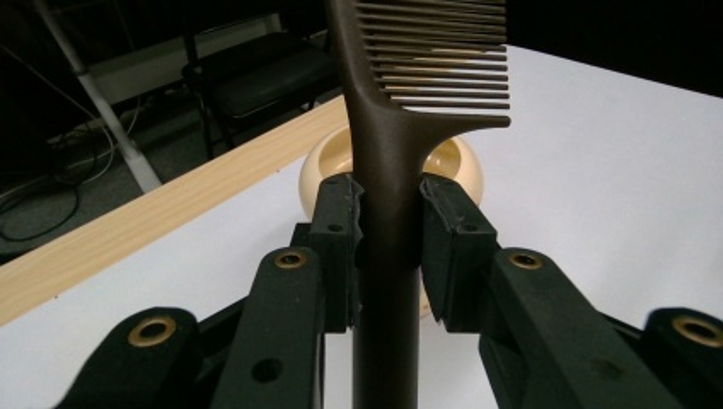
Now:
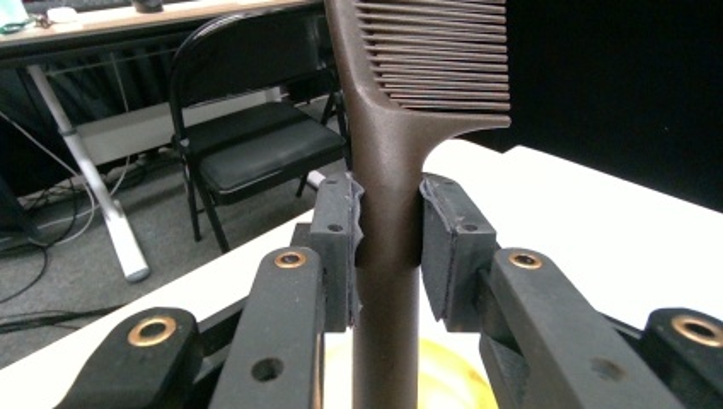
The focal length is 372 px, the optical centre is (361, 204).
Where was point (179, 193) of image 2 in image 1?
[191, 132]
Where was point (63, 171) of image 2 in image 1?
[81, 112]
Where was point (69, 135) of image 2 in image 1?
[82, 75]
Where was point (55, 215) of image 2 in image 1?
[77, 157]
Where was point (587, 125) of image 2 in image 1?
[583, 39]
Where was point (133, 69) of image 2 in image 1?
[132, 6]
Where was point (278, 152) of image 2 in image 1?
[285, 79]
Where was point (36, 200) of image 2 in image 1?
[56, 144]
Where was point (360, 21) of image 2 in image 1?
moved
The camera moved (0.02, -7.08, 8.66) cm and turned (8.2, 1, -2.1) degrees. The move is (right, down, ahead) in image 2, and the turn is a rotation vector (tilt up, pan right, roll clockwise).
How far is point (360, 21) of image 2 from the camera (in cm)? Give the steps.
Match in image 1: it moved, so can't triangulate
Depth by eye ≈ 9.9 cm
